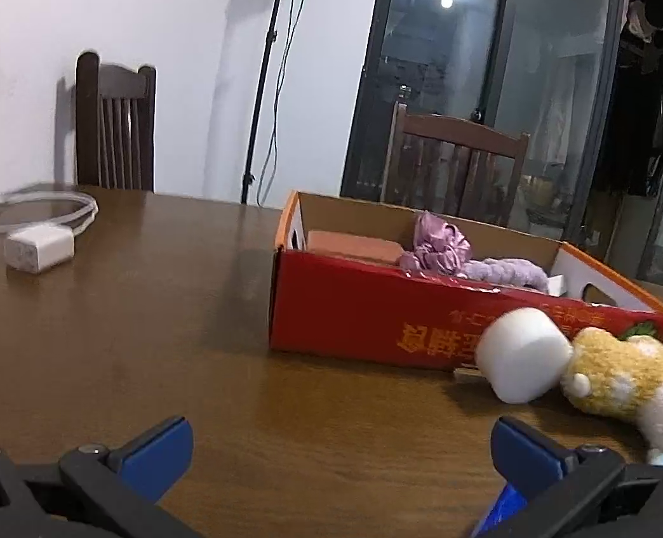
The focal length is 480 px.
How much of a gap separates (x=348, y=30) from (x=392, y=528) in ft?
6.44

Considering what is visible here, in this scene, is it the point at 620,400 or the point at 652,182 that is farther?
the point at 652,182

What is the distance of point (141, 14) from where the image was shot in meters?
0.97

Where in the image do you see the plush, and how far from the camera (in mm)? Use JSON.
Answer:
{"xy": [630, 381], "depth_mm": 257}

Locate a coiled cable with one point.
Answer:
(37, 252)

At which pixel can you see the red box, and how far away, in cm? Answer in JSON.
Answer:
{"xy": [409, 318], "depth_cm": 30.1}

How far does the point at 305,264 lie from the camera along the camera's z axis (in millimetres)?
286

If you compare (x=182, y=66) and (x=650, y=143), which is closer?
(x=182, y=66)

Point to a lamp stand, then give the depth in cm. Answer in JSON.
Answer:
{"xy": [269, 42], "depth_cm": 162.6}

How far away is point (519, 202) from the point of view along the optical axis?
2.19 metres

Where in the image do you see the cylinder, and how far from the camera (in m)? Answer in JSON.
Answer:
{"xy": [524, 354], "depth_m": 0.273}

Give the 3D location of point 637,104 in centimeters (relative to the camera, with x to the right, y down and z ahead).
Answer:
(165.4, -93.9, 209.3)

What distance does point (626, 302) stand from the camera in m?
0.39

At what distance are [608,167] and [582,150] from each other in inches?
14.22

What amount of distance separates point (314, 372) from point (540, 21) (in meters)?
2.25

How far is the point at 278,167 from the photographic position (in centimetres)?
196.8

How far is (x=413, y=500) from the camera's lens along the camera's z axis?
19.9cm

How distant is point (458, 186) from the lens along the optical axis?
1.43 metres

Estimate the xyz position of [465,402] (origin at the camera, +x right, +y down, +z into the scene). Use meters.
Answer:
(0.086, 0.085, 0.287)

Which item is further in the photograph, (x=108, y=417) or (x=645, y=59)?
(x=645, y=59)

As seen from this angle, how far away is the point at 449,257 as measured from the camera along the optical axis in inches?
16.39

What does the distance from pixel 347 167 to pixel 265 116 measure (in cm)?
43.2
